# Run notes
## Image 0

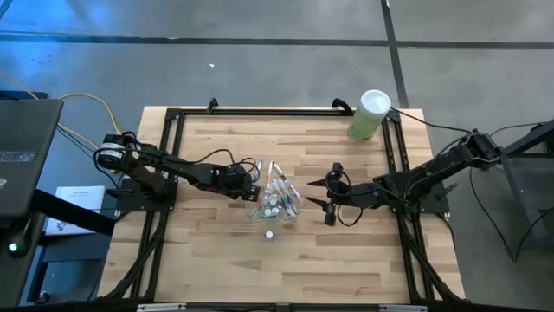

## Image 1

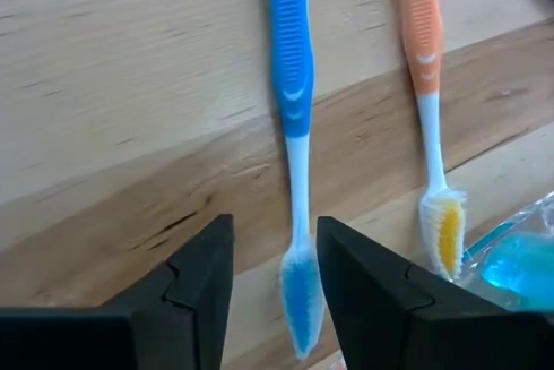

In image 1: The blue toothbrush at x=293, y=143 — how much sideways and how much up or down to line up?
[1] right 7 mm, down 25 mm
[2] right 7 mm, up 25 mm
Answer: 2
